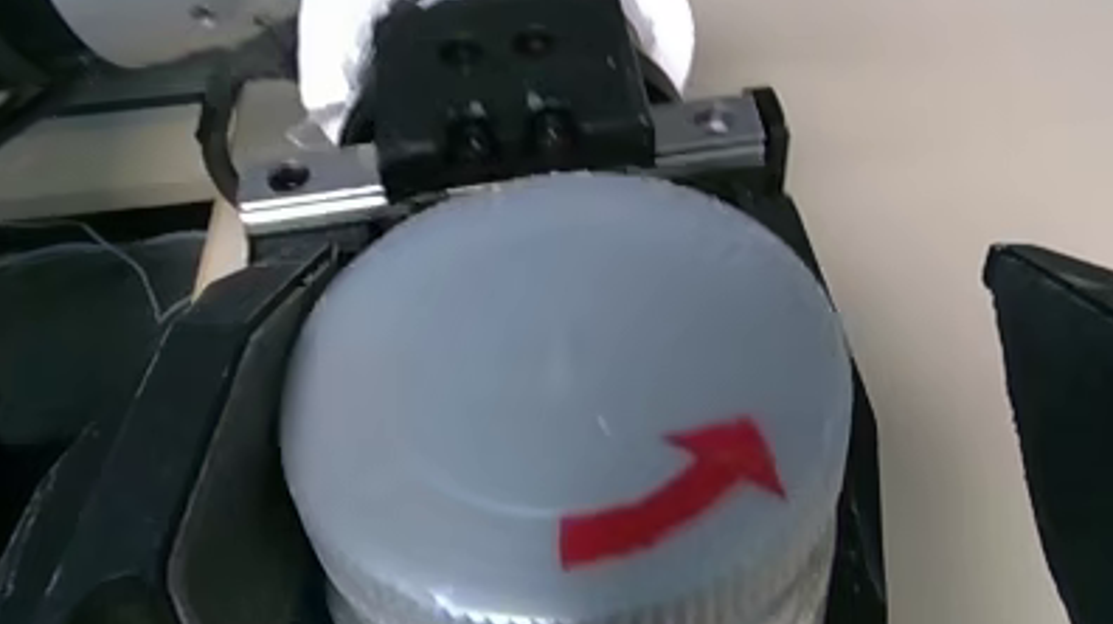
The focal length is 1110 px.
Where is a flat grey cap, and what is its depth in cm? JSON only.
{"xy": [566, 389], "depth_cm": 10.3}
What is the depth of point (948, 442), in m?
0.300
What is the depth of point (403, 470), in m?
0.098
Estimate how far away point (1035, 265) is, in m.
0.114
